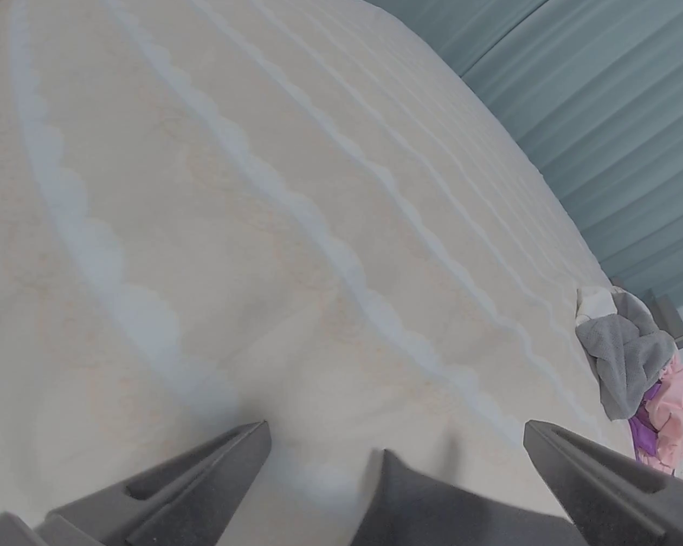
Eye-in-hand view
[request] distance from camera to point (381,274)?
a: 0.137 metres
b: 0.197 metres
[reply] a
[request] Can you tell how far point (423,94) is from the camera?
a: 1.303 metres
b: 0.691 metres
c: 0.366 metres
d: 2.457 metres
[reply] c
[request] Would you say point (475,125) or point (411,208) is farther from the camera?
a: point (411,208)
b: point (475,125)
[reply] b
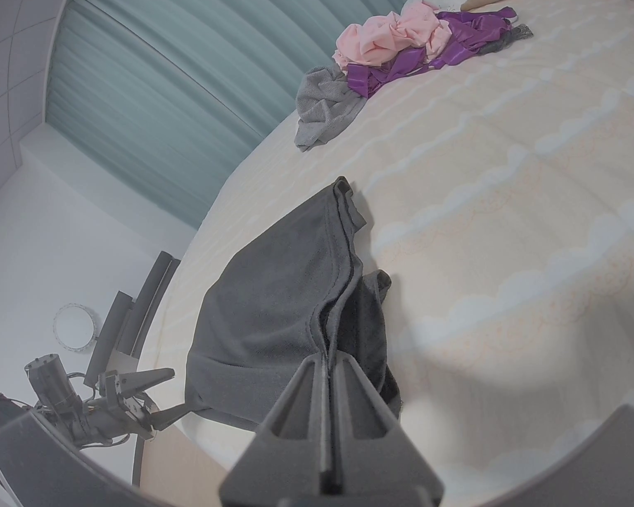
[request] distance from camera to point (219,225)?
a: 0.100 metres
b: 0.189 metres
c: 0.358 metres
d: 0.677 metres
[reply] d
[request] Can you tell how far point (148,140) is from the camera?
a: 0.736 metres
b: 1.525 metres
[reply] b
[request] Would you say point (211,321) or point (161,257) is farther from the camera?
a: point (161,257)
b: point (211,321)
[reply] a
